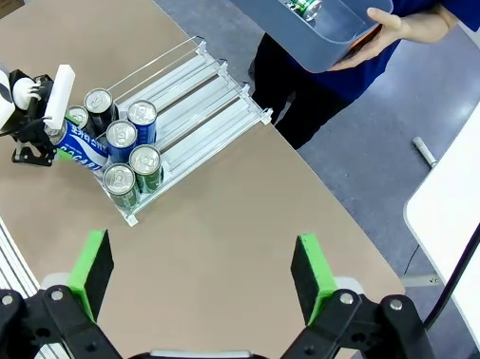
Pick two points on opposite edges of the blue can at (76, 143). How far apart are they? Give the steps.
Physical size ≈ 4.4 cm
Edge pixels: (69, 154), (84, 132)
Size in pixels = √((84 − 69)² + (154 − 132)²) = 27 px
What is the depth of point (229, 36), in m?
1.944
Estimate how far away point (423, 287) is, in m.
1.507
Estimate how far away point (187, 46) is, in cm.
80.8
